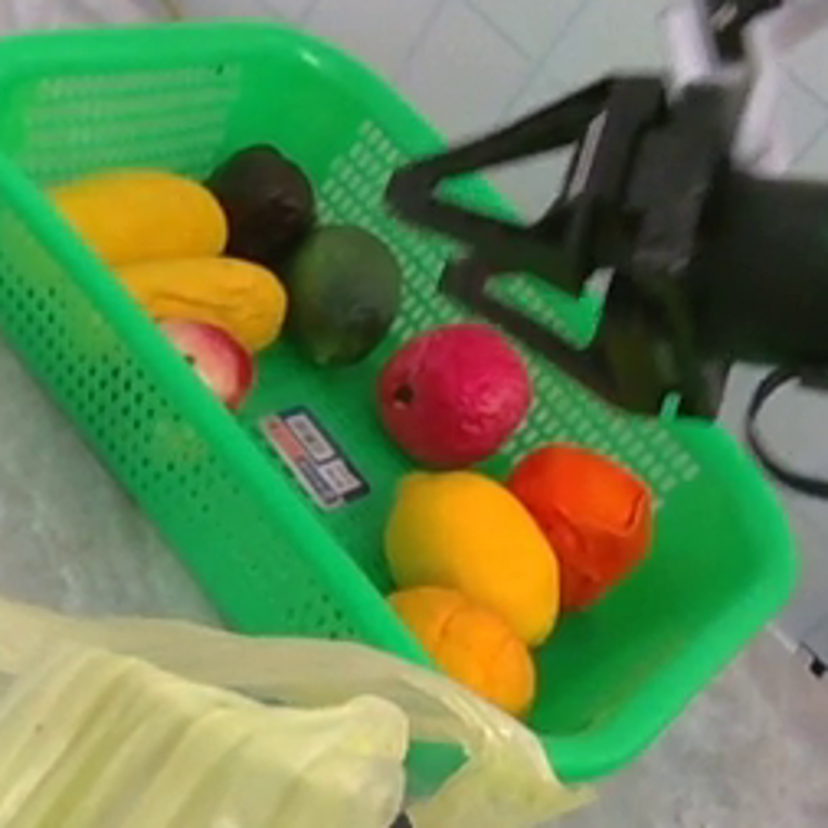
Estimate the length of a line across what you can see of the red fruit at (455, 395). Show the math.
Actual size ≈ 6.4 cm
Endpoints: (406, 346), (503, 443)
Size in the image = √((503 − 406)² + (443 − 346)²) = 137 px
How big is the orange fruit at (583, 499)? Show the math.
Actual size ≈ 6.5 cm
Endpoints: (559, 447), (620, 581)
Size in the image = √((620 − 559)² + (581 − 447)²) = 147 px
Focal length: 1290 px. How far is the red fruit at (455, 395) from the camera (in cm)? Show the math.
Distance from the camera = focal length × actual size ÷ size in the image = 1290 × 6.4 ÷ 137 = 60.3 cm
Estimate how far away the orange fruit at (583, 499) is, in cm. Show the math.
Distance from the camera = focal length × actual size ÷ size in the image = 1290 × 6.5 ÷ 147 = 57.0 cm
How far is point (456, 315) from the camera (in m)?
0.65
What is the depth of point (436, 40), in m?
0.78
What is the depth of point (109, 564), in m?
0.50
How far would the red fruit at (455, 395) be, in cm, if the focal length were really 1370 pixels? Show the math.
Distance from the camera = focal length × actual size ÷ size in the image = 1370 × 6.4 ÷ 137 = 64.0 cm
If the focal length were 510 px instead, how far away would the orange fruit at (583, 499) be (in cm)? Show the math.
Distance from the camera = focal length × actual size ÷ size in the image = 510 × 6.5 ÷ 147 = 22.6 cm
